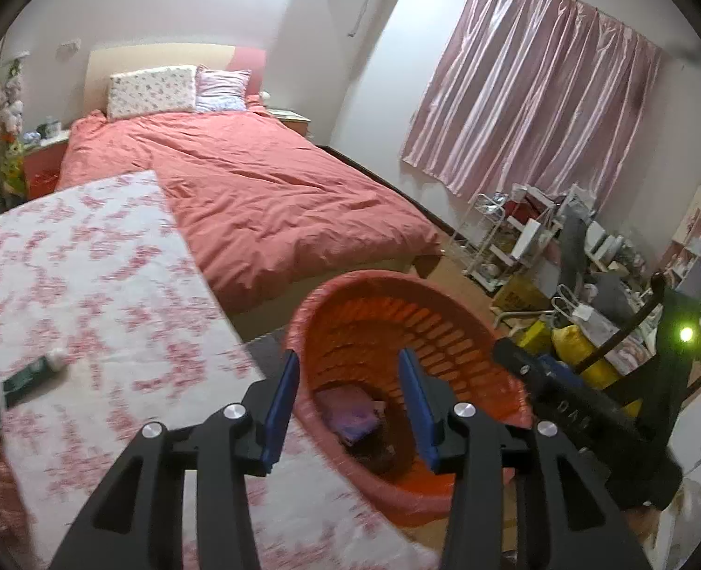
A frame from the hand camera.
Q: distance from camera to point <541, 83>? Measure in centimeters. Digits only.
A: 132.5
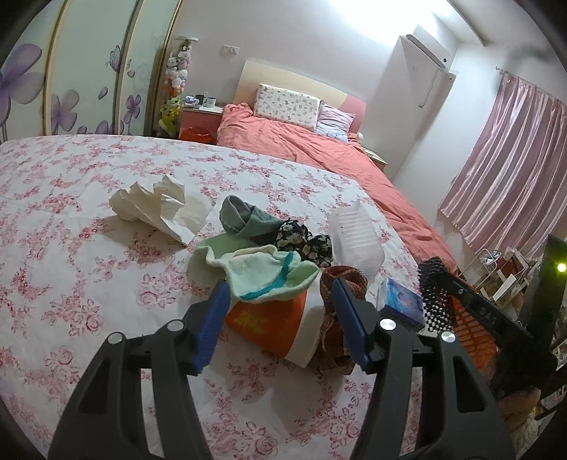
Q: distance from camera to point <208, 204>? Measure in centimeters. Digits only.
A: 24.6
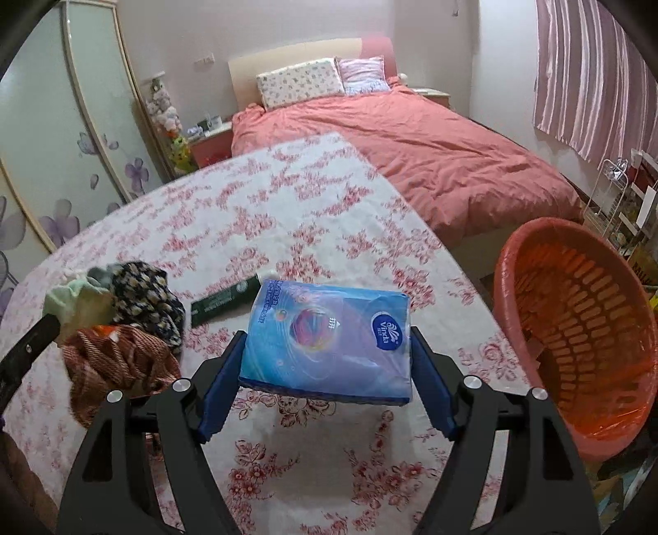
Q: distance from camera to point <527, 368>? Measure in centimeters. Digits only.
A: 12.5
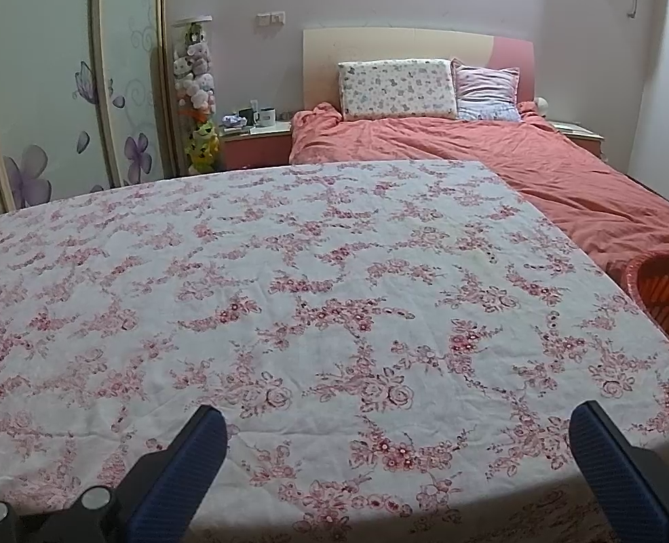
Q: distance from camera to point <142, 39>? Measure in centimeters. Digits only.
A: 184.3
